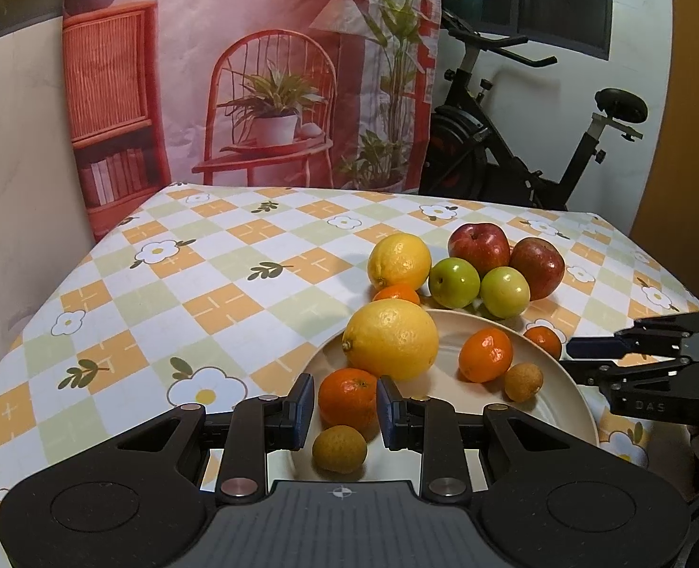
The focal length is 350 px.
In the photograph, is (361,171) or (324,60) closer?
(324,60)

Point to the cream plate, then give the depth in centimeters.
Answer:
[573, 386], 20.4 centimeters

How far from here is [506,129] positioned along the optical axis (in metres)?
1.422

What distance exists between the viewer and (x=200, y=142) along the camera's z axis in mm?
760

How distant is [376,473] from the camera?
0.178 meters

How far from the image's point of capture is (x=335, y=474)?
0.563 ft

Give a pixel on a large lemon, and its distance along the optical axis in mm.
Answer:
[391,339], 204 mm

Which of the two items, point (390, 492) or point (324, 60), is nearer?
point (390, 492)

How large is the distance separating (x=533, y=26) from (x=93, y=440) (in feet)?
6.473

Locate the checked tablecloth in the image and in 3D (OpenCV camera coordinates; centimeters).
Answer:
[208, 287], at (-13.5, 0.2, 32.2)

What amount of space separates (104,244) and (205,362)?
0.917 ft

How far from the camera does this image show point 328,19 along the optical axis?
0.805 metres

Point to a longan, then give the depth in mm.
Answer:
[340, 447], 168 mm

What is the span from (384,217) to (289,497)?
449 mm

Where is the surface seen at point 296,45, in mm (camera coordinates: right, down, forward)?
(-138, -648, 795)

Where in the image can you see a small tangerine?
(398, 294)

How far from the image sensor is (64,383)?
20.3cm

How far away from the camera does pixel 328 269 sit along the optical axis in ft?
1.185

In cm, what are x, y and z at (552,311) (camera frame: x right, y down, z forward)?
(20.9, 2.6, 32.1)

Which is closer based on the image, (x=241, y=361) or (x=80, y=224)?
(x=241, y=361)

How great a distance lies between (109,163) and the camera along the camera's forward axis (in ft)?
2.006

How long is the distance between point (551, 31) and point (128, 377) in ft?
6.216
